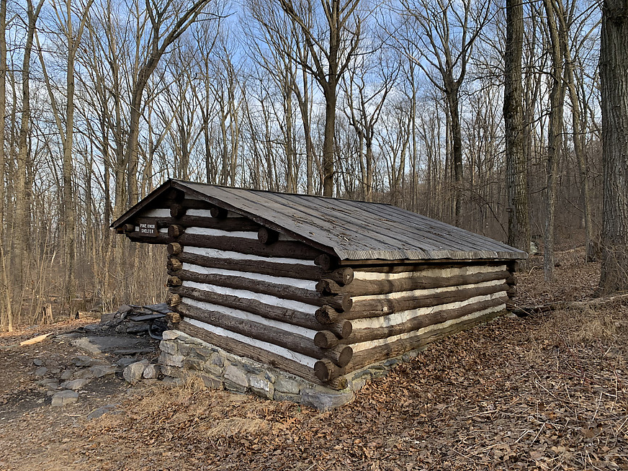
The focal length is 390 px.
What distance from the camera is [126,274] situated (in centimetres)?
1566

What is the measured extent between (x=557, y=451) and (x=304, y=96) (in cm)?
2076

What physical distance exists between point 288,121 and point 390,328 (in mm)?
19304

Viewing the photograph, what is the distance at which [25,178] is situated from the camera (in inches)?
528

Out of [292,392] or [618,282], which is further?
[618,282]

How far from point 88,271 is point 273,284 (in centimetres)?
1604

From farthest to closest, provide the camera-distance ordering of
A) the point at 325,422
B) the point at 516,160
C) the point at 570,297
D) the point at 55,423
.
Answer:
the point at 516,160 → the point at 570,297 → the point at 55,423 → the point at 325,422

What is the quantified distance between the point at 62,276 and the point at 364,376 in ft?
48.4

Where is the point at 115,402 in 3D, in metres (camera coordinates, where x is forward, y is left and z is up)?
(6.78, 3.41, -2.88)

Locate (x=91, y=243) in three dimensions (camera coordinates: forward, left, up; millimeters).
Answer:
(20344, 11446, -429)

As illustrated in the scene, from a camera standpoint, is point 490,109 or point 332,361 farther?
point 490,109

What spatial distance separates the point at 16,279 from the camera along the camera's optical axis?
42.6 ft

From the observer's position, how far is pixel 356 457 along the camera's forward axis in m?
4.09

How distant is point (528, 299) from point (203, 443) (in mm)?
8712

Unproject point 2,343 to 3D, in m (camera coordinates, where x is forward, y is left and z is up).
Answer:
(10.15, 8.01, -2.77)

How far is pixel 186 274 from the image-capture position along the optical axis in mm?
7949

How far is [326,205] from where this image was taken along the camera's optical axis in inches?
322

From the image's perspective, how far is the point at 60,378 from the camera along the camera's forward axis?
7962 mm

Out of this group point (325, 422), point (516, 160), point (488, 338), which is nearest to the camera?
point (325, 422)

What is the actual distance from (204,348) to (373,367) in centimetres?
325

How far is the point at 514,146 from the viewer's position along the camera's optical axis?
11.9 meters

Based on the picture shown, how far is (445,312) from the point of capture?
740 centimetres

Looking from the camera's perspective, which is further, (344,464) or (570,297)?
(570,297)
